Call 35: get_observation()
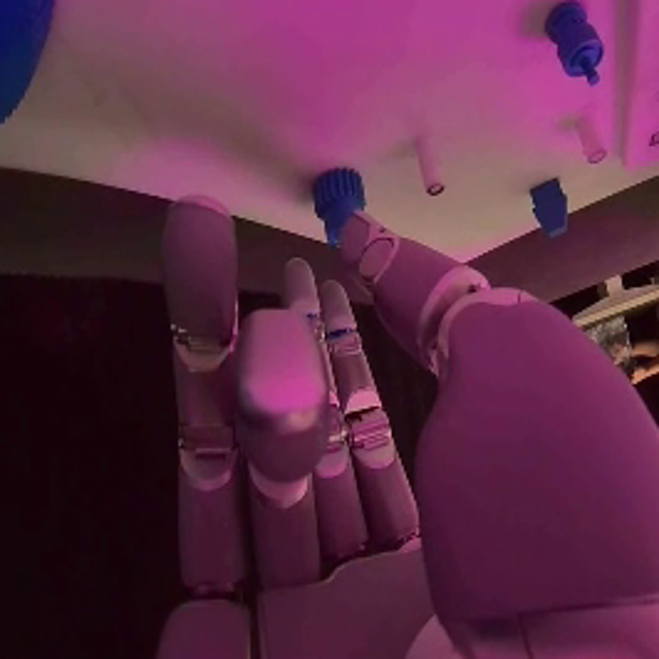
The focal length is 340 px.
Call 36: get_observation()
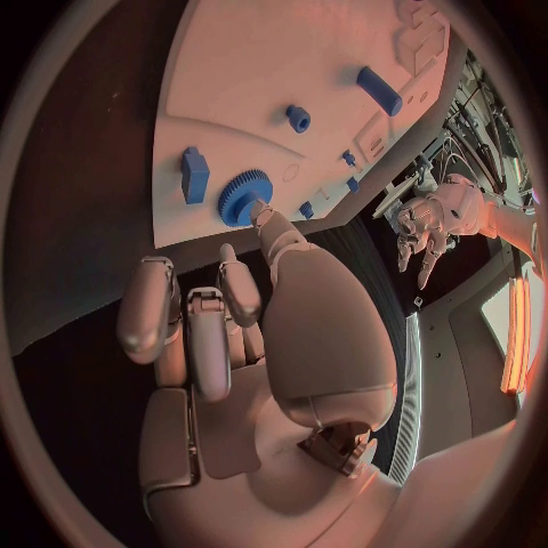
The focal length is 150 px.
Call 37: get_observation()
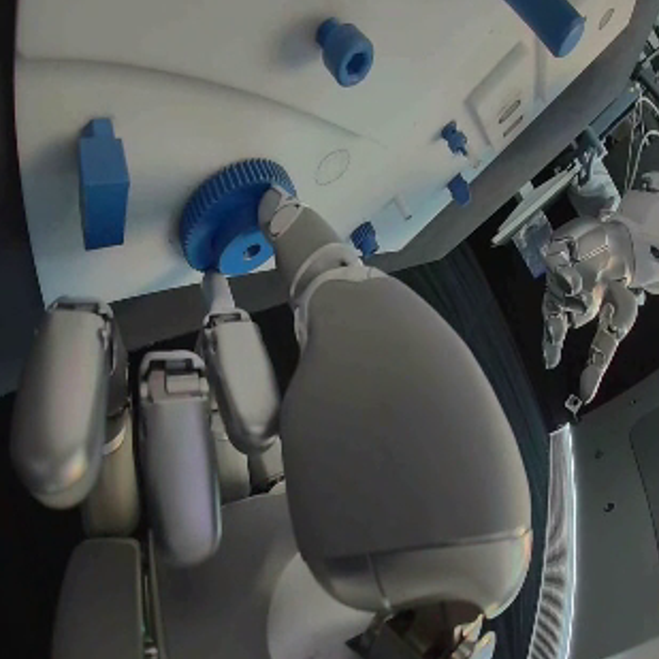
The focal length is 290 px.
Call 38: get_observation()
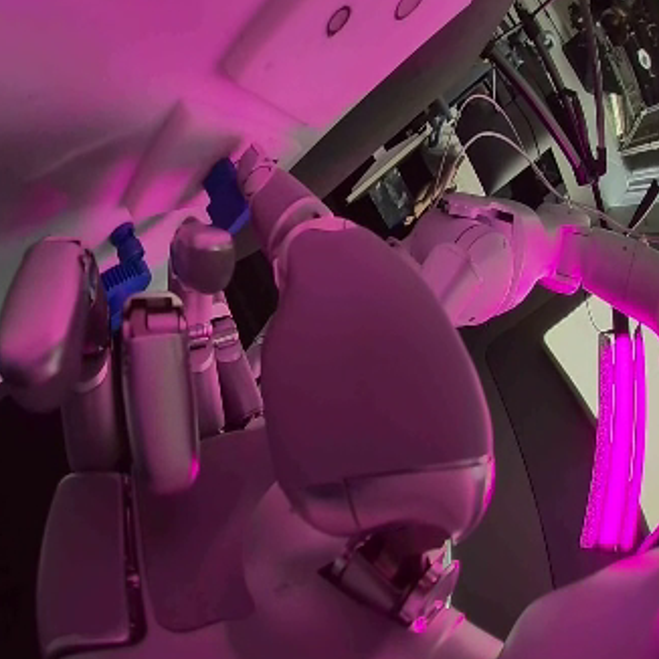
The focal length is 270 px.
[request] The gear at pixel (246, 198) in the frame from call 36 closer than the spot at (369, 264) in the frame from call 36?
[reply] Yep.
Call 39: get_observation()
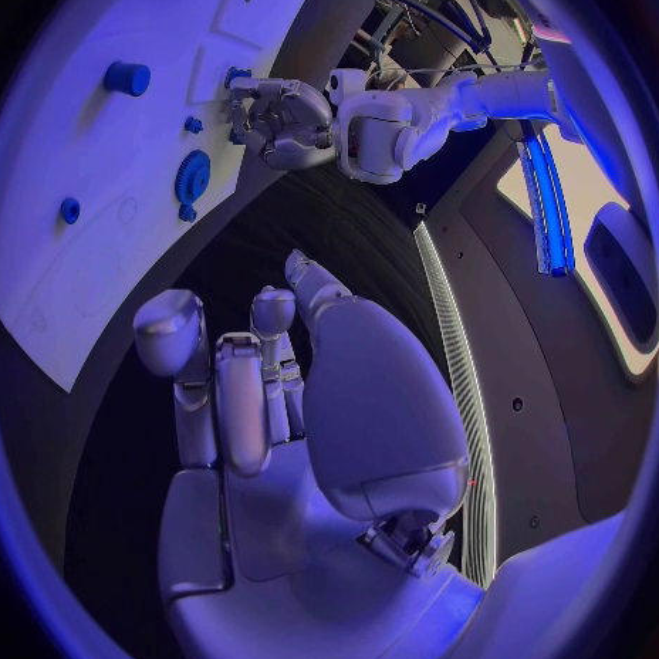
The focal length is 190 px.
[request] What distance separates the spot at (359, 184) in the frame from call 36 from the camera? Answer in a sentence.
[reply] The spot at (359, 184) in the frame from call 36 lies at roughly 326 mm from the camera.
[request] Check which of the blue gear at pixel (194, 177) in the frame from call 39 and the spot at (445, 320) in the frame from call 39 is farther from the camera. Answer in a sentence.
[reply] Of the blue gear at pixel (194, 177) in the frame from call 39 and the spot at (445, 320) in the frame from call 39, the more distant from the viewpoint is the spot at (445, 320) in the frame from call 39.
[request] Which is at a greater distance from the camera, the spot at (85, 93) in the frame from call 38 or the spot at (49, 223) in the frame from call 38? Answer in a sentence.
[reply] Of the spot at (85, 93) in the frame from call 38 and the spot at (49, 223) in the frame from call 38, the one sitting further away is the spot at (49, 223) in the frame from call 38.
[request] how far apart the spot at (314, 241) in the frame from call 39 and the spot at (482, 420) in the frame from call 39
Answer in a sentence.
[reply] distance from the spot at (314, 241) in the frame from call 39 to the spot at (482, 420) in the frame from call 39 is roughly 1540 mm
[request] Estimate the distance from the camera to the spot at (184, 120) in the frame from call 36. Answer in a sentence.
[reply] The distance from the camera to the spot at (184, 120) in the frame from call 36 is 64 mm.
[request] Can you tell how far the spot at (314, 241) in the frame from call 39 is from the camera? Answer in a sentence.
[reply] Relative to the camera, the spot at (314, 241) in the frame from call 39 sits at a depth of 1197 mm.
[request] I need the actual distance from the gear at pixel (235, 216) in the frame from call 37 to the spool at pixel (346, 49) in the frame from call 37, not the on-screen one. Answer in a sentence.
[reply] The 3D distance between the gear at pixel (235, 216) in the frame from call 37 and the spool at pixel (346, 49) in the frame from call 37 comes to 72 mm.
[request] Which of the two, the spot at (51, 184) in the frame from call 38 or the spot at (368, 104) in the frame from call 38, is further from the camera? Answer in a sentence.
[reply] Of the spot at (51, 184) in the frame from call 38 and the spot at (368, 104) in the frame from call 38, the one farther from the camera is the spot at (368, 104) in the frame from call 38.
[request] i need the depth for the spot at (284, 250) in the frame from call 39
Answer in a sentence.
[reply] The spot at (284, 250) in the frame from call 39 is at a depth of 1010 mm.
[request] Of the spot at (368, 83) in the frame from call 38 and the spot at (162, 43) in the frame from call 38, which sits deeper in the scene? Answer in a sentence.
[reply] Of the spot at (368, 83) in the frame from call 38 and the spot at (162, 43) in the frame from call 38, the more remote from the camera is the spot at (368, 83) in the frame from call 38.
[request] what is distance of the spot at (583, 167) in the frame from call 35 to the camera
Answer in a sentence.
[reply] Looking through the camera, the spot at (583, 167) in the frame from call 35 is about 141 mm away.
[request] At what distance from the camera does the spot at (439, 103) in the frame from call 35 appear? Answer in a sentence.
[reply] The range from the camera to the spot at (439, 103) in the frame from call 35 is 105 mm.
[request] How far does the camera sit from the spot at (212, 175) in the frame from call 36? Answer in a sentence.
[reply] The spot at (212, 175) in the frame from call 36 appears at a camera distance of 111 mm.
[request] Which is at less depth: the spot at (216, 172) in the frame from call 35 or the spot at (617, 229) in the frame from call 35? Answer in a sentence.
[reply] Between the spot at (617, 229) in the frame from call 35 and the spot at (216, 172) in the frame from call 35, the nearer to the camera turns out to be the spot at (216, 172) in the frame from call 35.
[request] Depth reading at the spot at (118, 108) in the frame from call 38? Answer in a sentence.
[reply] The depth of the spot at (118, 108) in the frame from call 38 is 50 mm.
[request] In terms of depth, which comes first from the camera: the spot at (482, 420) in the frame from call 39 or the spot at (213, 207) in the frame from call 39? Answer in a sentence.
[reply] Depth-wise, of the spot at (482, 420) in the frame from call 39 and the spot at (213, 207) in the frame from call 39, the nearer is the spot at (213, 207) in the frame from call 39.
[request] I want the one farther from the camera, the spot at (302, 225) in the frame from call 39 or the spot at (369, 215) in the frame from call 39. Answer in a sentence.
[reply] When the spot at (302, 225) in the frame from call 39 and the spot at (369, 215) in the frame from call 39 are compared by camera distance, the farther is the spot at (369, 215) in the frame from call 39.
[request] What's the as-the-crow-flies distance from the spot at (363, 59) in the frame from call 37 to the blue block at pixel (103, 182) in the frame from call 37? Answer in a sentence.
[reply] The spot at (363, 59) in the frame from call 37 and the blue block at pixel (103, 182) in the frame from call 37 are 73 mm apart.
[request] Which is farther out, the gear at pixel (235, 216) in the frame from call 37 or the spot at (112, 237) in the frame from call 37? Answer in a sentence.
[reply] Comparing how far the gear at pixel (235, 216) in the frame from call 37 and the spot at (112, 237) in the frame from call 37 are from the camera, the farther is the gear at pixel (235, 216) in the frame from call 37.
